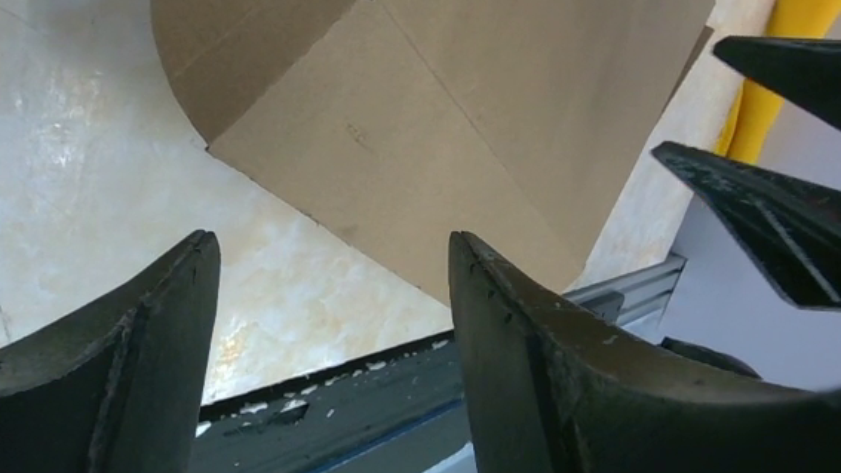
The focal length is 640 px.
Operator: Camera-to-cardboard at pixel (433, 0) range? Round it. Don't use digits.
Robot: nineteen centimetres
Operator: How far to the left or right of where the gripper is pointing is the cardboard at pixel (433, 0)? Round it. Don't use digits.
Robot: three centimetres to the right
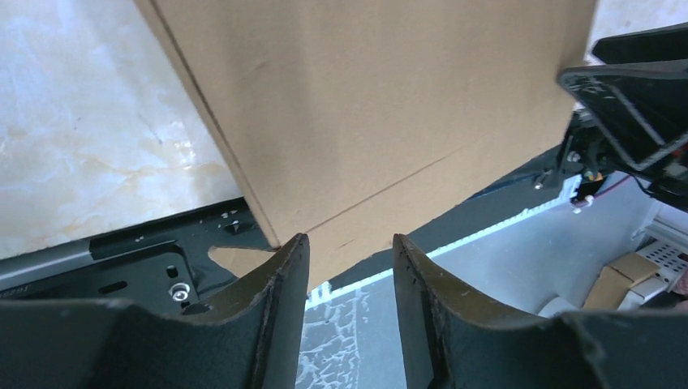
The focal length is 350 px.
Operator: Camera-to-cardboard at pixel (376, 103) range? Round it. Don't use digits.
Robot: nineteen centimetres
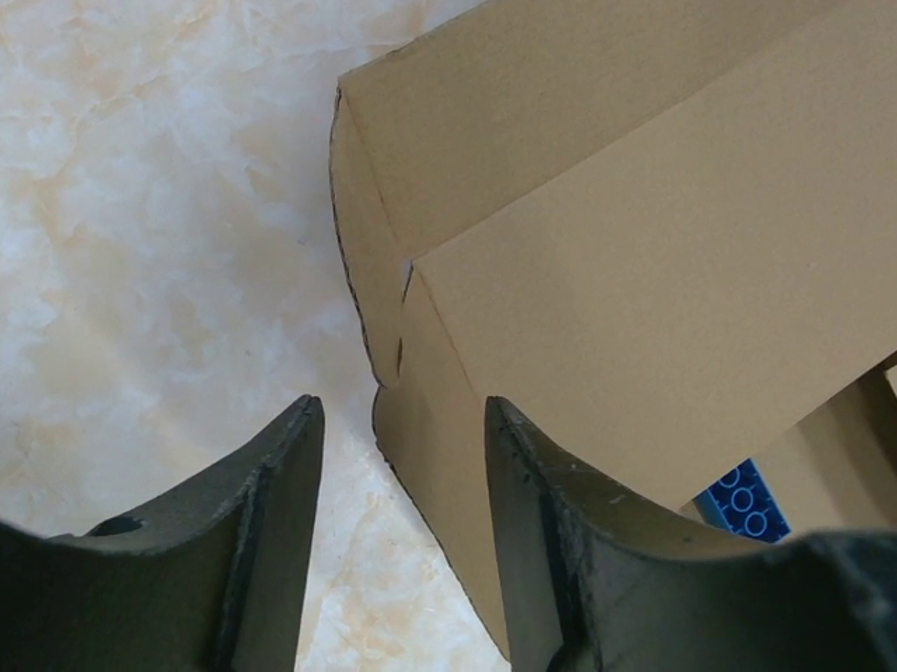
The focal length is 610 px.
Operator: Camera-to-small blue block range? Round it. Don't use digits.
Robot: thirty-two centimetres
